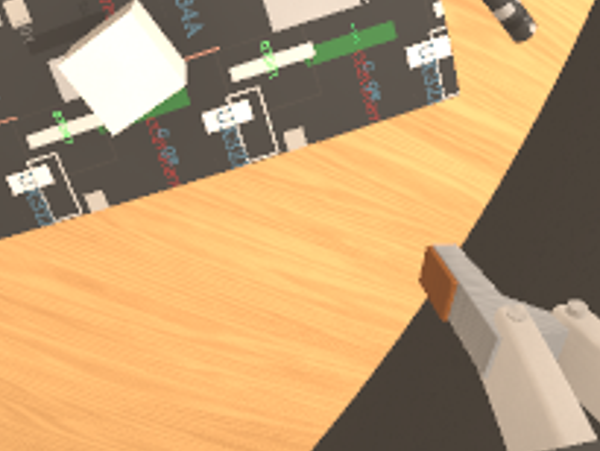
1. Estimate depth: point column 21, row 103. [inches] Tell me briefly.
That's 9.5 in.
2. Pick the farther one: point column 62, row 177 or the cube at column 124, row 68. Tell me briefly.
I think point column 62, row 177.
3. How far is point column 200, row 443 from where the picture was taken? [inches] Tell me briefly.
It's roughly 15.2 in from the lens.
